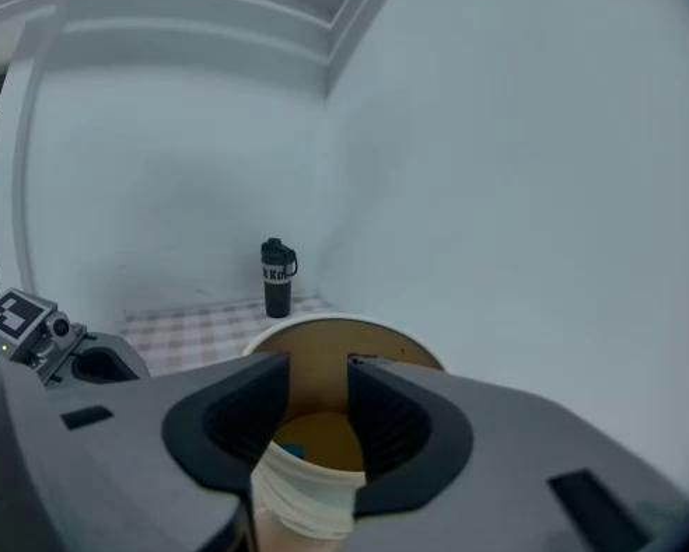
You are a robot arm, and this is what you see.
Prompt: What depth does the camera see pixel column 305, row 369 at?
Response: 24.5 cm

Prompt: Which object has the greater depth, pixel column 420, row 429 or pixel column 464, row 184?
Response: pixel column 464, row 184

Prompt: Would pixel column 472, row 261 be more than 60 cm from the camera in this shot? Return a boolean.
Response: false

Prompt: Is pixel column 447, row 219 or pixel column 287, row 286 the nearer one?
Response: pixel column 447, row 219

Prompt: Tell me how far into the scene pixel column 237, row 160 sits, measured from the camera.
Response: 50.2 cm

